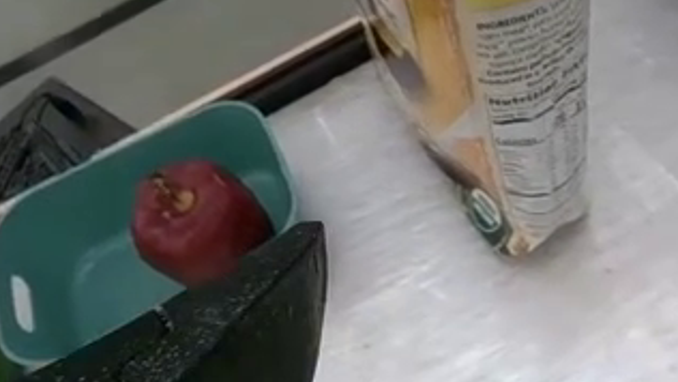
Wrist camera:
[request] Range to the point at (x=621, y=346)? Answer in cm.
[reply] Around 33.9 cm
[request] what is distance of the point at (x=325, y=380) to the camera
Answer in cm.
[reply] Around 37.8 cm
[request] How far is it from the point at (x=153, y=254) over to the point at (x=621, y=346)? Answer in cm.
[reply] Around 23.3 cm
